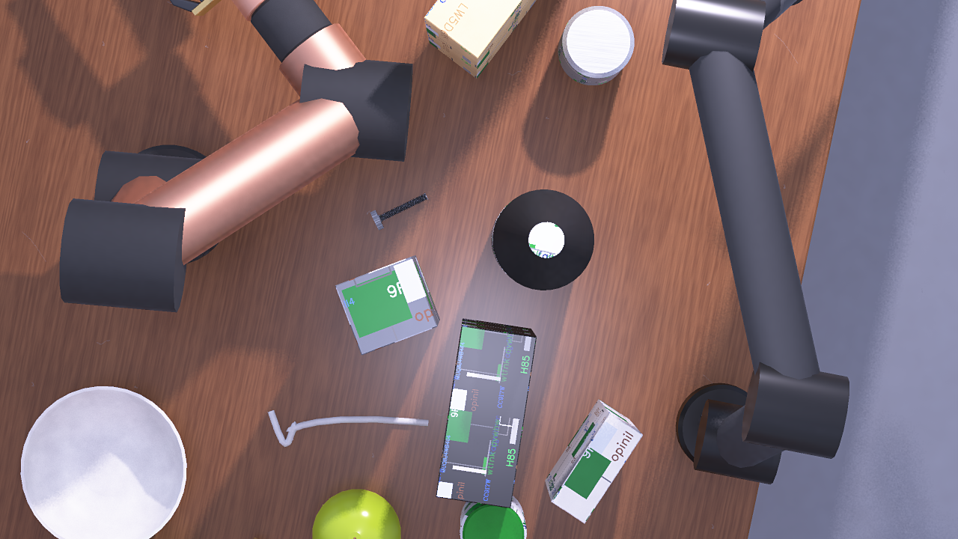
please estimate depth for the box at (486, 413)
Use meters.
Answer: Approx. 2.22 m
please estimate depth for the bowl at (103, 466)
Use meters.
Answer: Approx. 2.43 m
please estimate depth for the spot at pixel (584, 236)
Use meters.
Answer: Approx. 2.18 m
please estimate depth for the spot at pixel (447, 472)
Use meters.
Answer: Approx. 2.23 m
